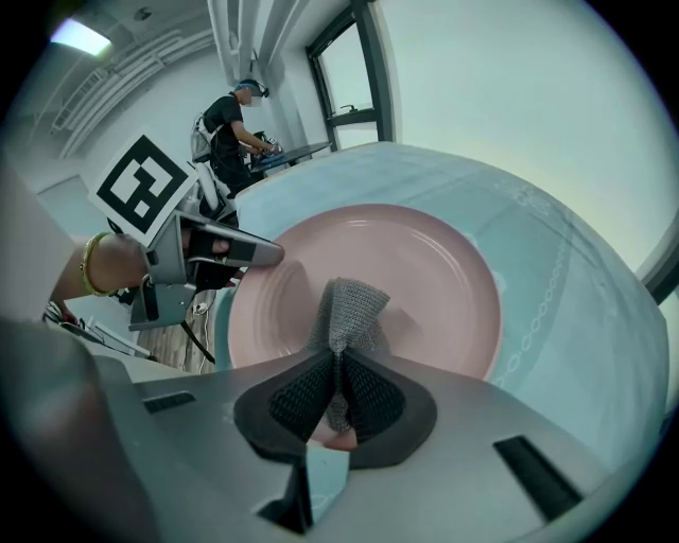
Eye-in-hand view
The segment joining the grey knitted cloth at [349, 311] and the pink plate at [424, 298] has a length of 9.0 cm.
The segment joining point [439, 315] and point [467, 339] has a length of 3.4 cm.
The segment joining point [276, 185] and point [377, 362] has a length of 61.5 cm.
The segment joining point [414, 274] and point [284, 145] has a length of 296.4 cm.
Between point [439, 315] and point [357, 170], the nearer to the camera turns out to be point [439, 315].
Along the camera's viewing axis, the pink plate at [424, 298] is 15.2 cm out.
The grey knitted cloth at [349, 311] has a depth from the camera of 11.2 cm.
